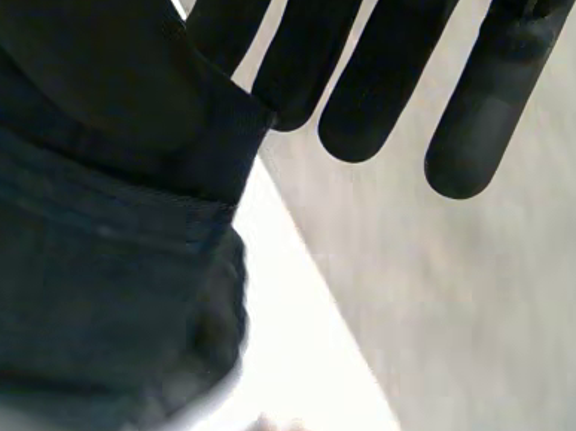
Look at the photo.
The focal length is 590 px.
the spot at pixel (x=416, y=366) distance from lens: 611 mm
lens-to-spot at pixel (x=328, y=188) distance: 631 mm
the spot at pixel (x=477, y=3) camera distance: 557 mm
the spot at pixel (x=544, y=208) distance to camera: 552 mm
